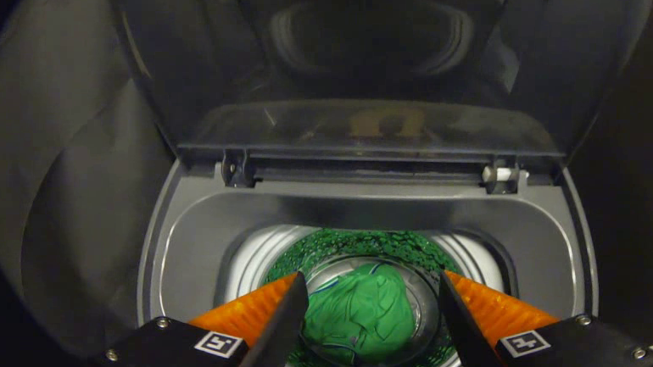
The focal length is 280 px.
The z-distance from the camera to pixel (x=171, y=76) is 7.4 inches.
The lid at (x=373, y=18) is at a depth of 5.2 inches.
Between pixel (x=616, y=176) and pixel (x=426, y=13), the greater distance from the camera belongs to pixel (x=616, y=176).
The distance from the camera to pixel (x=481, y=182) comes out to 8.5 inches.
